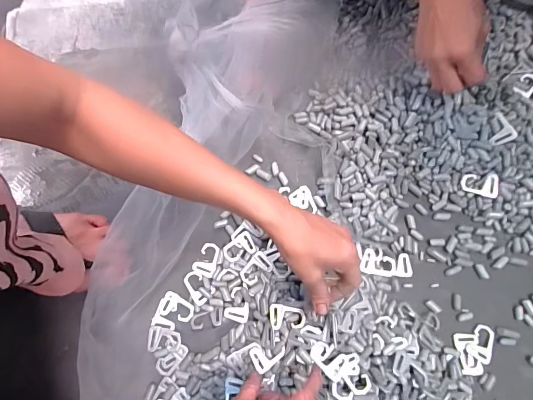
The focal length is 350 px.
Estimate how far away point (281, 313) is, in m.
0.425
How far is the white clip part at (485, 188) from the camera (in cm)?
47.0
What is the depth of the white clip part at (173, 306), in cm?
45.9
